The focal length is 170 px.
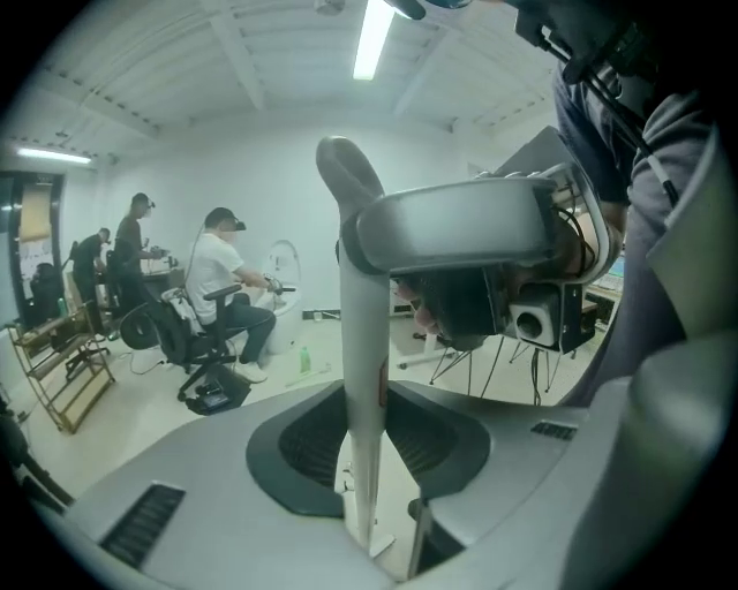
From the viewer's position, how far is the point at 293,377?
1189 millimetres

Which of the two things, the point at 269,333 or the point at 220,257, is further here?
the point at 269,333

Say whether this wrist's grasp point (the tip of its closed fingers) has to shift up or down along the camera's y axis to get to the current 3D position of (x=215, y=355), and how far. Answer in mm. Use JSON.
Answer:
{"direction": "down", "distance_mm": 415}

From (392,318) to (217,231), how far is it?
209.4 centimetres

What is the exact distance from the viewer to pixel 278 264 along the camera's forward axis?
171.2cm

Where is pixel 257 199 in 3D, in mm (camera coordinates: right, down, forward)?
(-1222, -1038, 1704)

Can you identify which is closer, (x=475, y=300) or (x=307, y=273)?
(x=475, y=300)

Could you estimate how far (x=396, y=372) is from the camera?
130.4 cm

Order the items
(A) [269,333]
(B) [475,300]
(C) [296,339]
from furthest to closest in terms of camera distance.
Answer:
1. (C) [296,339]
2. (A) [269,333]
3. (B) [475,300]

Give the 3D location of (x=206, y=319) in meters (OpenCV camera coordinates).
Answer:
(-0.976, 0.190, 0.862)

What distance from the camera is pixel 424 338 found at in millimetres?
1810

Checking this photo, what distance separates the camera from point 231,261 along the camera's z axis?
3.064ft

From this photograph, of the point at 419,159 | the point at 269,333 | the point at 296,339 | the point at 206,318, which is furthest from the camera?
the point at 419,159

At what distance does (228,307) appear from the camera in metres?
1.006

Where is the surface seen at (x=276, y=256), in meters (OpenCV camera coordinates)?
(-0.907, -0.344, 1.684)

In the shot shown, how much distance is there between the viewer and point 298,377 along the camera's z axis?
1.193 meters

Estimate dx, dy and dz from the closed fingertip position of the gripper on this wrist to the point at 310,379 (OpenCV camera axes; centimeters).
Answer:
(-40.2, 62.3, 107.7)

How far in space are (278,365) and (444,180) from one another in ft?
9.618

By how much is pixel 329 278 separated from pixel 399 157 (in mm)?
1798

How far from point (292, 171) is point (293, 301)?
149.4cm

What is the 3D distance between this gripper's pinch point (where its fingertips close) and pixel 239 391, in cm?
88.1

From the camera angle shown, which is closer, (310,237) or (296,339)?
(296,339)

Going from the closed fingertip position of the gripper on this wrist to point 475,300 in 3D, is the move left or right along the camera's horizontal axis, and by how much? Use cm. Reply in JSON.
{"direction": "right", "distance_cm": 7.5}

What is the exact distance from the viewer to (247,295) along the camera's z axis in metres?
1.494

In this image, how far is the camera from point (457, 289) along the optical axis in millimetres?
113

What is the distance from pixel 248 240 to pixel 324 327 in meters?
1.381

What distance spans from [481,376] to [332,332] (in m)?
1.518
